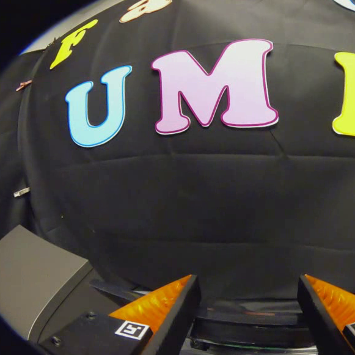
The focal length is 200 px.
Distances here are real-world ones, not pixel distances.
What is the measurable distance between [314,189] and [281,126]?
24.9cm

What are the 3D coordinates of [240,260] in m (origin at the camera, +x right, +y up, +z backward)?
(0.230, -0.374, -0.678)

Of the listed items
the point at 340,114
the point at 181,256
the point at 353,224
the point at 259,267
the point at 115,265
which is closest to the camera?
the point at 340,114

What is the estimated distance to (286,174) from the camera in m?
0.512

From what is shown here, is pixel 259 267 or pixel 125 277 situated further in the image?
pixel 125 277

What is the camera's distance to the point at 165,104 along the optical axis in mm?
577

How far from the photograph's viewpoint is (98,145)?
2.307 ft

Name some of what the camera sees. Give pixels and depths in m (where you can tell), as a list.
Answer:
- black cloth wall (246, 218): 0.604 m
- washing machine (39, 279)

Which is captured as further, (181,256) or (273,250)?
(181,256)

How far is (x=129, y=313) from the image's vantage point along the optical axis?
0.086 meters

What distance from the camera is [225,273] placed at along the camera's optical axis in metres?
0.734

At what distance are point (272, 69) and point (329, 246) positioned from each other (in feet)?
2.448

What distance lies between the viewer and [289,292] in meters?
0.683

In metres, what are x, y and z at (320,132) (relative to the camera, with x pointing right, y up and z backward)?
(0.384, 0.161, -0.434)

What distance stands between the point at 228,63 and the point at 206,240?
0.685m

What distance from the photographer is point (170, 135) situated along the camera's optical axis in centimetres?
60.2

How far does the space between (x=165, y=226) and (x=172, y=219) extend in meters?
0.045

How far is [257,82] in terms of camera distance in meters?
0.459
